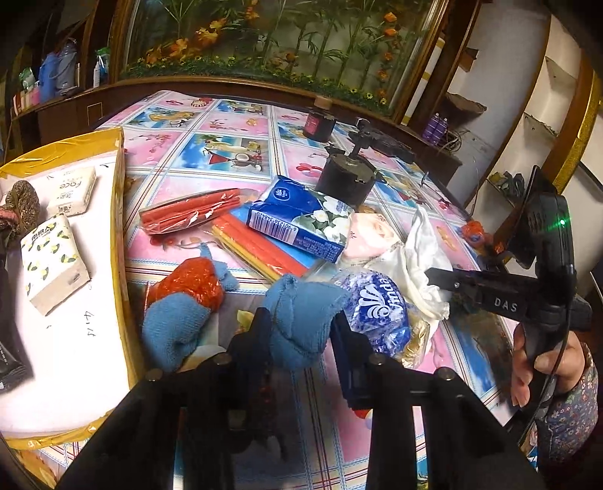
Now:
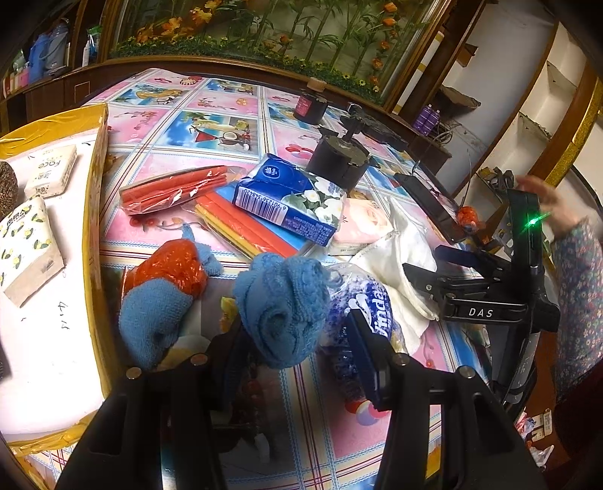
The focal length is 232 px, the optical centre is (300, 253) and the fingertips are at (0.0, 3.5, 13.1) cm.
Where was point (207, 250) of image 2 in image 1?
[224, 267]
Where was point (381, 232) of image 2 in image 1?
[388, 244]
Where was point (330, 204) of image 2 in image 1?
[338, 223]
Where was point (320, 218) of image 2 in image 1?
[329, 237]
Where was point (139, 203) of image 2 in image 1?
[158, 224]
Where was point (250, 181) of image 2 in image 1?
[262, 204]
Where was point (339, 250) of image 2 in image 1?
[349, 265]
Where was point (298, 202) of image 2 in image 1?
[307, 223]
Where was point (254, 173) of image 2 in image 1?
[266, 196]
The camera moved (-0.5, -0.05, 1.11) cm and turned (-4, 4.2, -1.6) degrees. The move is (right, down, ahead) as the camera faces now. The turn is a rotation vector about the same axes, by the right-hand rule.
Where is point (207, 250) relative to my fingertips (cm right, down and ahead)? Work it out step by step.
Match in image 1: (224, 267)
Lens distortion: small
With the camera's turn undone = (224, 267) rotated by (4, -4.2, 1.6) degrees = (205, 249)
Disparity in x = 205 − 207 = -2 px, too small to triangulate
Depth by eye ≈ 13.1 cm
Right of the camera ≈ -5.5 cm
Down from the camera ≈ -0.2 cm
Offset = (right, down, depth) − fingertips = (-5.5, -0.2, 13.1) − (0.0, 3.5, 13.1) = (-5.5, -3.7, 0.0) cm
Would the fingertips close on that exact spot? no
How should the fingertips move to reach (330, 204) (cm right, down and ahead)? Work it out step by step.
Match in image 1: (338, 223)
Lens distortion: small
With the camera's turn undone = (338, 223) rotated by (4, -4.2, 1.6) degrees = (322, 208)
Disparity in x = 322 − 330 = -8 px, too small to triangulate
Depth by eye ≈ 16.0 cm
Right of the camera = (x − centre x) × depth ÷ focal length = (330 − 300) × 16.0 ÷ 232 = 2.1 cm
Down from the camera = (y − centre y) × depth ÷ focal length = (204 − 253) × 16.0 ÷ 232 = -3.4 cm
Offset = (right, down, depth) − fingertips = (2.1, -3.4, 16.0) − (0.0, 3.5, 13.1) = (2.1, -6.9, 2.9) cm
Would the fingertips close on that exact spot? no
